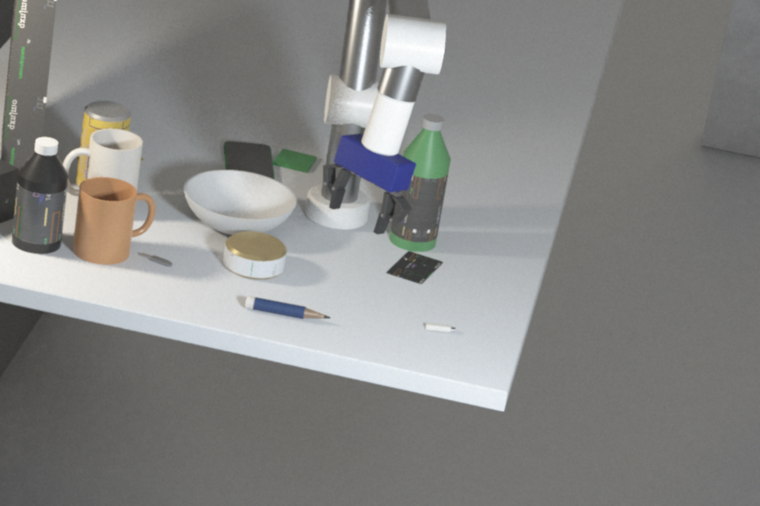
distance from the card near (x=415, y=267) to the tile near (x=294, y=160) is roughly 0.34m
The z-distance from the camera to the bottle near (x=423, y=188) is 3.87m.
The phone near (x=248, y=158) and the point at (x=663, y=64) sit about 3.05m from each other.
